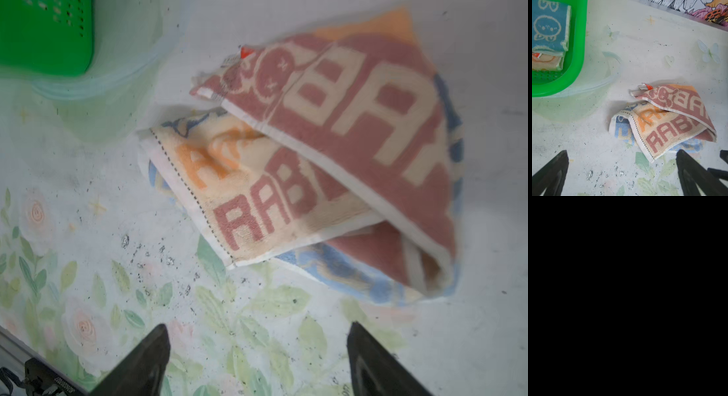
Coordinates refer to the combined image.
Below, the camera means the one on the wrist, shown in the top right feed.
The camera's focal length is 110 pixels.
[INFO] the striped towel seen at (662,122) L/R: right
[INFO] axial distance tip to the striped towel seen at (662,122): 6.2 in
